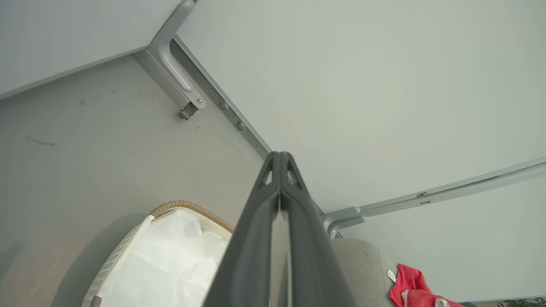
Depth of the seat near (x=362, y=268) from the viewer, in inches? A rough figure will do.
22 in

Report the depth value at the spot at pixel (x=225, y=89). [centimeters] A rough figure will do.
69 cm

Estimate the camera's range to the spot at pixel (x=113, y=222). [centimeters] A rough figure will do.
40 cm

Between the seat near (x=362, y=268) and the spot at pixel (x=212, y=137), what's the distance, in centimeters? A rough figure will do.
60 cm

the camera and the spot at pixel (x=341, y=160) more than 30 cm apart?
yes

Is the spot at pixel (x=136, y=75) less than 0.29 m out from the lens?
no

